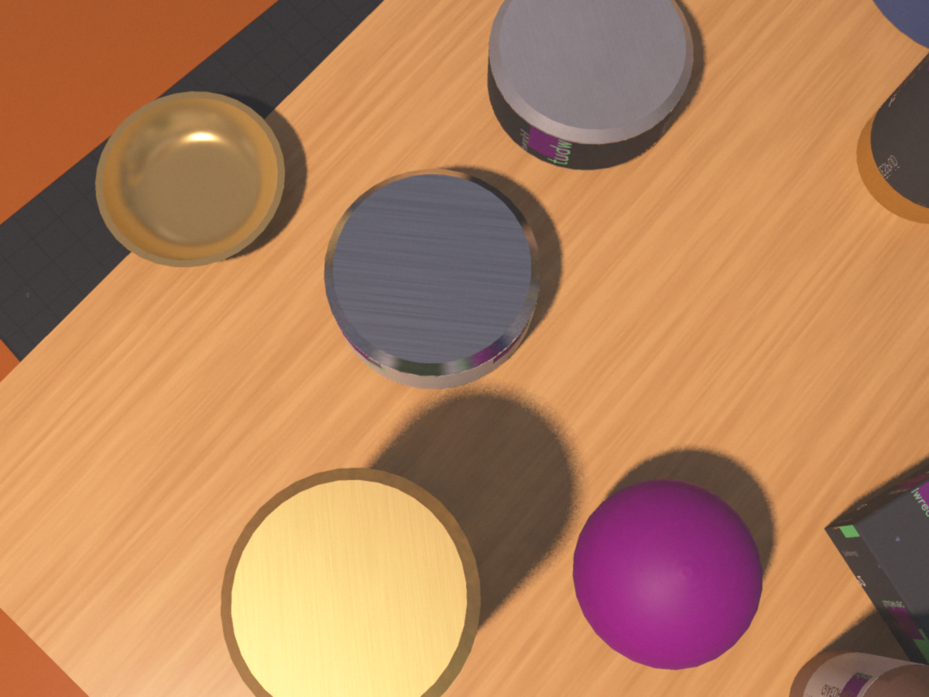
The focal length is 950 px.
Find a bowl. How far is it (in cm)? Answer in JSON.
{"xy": [190, 179], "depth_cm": 40.9}
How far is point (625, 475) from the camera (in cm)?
38.4
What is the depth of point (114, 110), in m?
1.20
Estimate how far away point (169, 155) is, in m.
0.41
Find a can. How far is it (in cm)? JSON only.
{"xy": [351, 591], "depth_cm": 26.6}
